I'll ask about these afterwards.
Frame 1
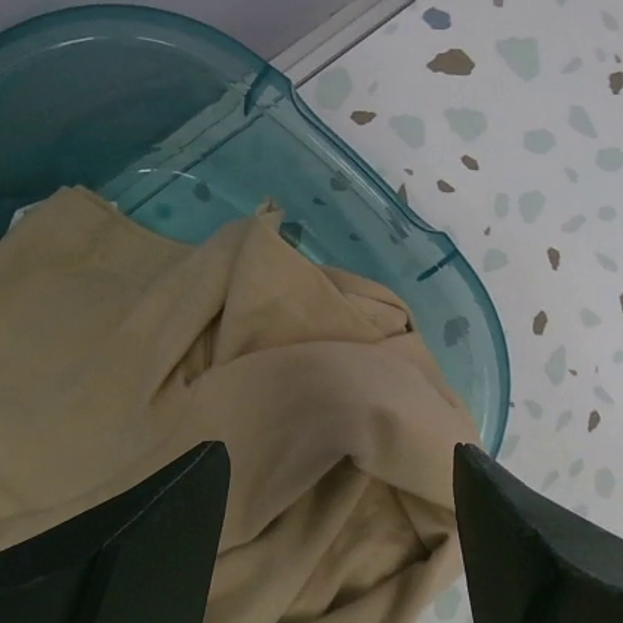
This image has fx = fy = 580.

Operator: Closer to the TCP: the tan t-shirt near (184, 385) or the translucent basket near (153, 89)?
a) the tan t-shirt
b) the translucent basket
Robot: a) the tan t-shirt
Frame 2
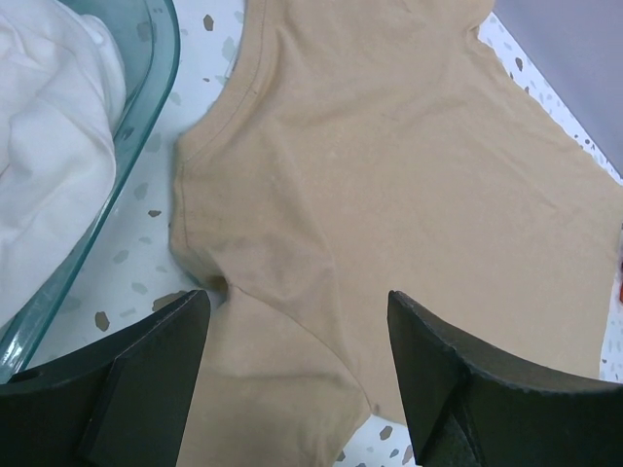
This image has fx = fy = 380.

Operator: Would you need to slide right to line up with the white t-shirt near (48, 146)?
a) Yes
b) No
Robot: b) No
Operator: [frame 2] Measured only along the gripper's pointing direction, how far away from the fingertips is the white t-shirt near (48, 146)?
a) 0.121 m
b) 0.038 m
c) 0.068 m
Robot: c) 0.068 m
